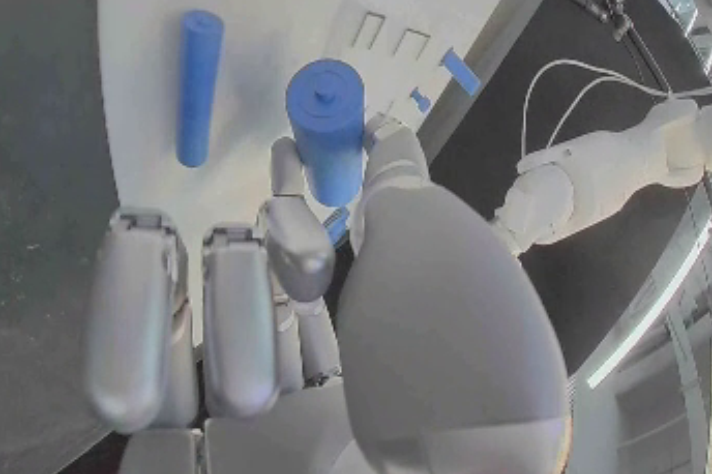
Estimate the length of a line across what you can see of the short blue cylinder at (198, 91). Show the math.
Real size ≈ 5.0 cm
Opposite edges: (194, 167), (203, 12)
Size in pixels = √((203 - 194)² + (167 - 12)²) = 155 px
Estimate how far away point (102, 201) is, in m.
0.094
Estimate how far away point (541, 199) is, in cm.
32.6
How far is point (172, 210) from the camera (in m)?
0.131
